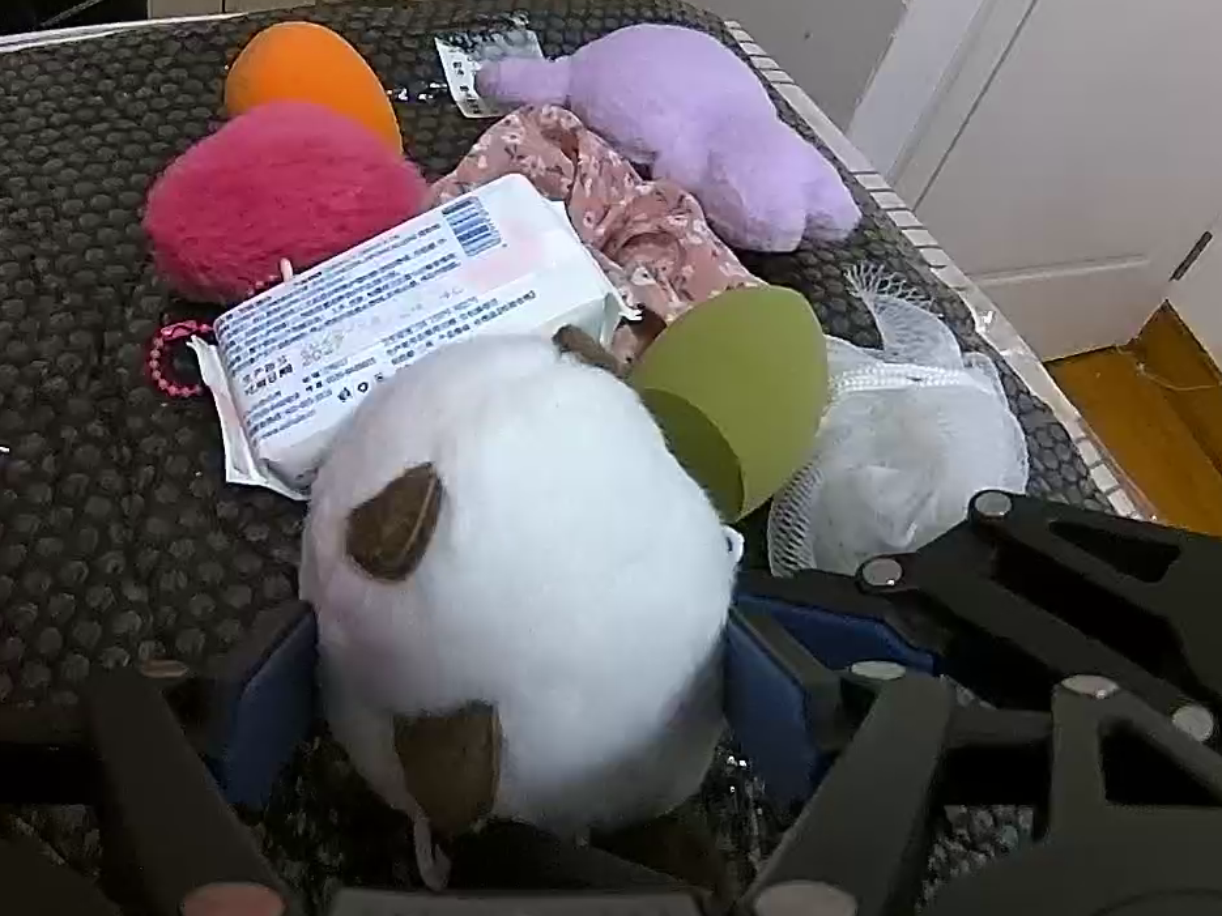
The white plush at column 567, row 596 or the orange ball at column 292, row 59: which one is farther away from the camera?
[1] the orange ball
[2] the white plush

1

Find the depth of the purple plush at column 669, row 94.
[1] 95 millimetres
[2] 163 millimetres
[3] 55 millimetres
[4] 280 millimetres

4

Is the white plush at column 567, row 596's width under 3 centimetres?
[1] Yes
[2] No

2

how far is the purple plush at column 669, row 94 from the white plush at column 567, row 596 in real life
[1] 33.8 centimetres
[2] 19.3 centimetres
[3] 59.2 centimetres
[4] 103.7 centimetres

2

